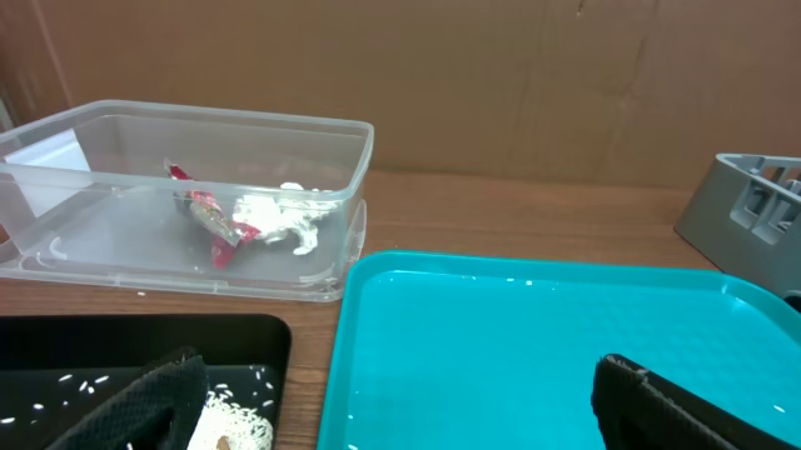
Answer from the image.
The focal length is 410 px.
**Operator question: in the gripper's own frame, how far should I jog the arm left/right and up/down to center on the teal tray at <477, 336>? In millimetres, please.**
It's 62 mm right and 154 mm down.

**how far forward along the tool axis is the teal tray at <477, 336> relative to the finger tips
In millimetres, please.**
Close to 187 mm.

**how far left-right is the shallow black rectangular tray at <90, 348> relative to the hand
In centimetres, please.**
That's 20.7 cm left.

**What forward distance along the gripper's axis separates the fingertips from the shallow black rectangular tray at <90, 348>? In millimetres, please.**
About 134 mm along the axis.

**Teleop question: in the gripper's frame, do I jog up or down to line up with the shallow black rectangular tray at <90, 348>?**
It's down.

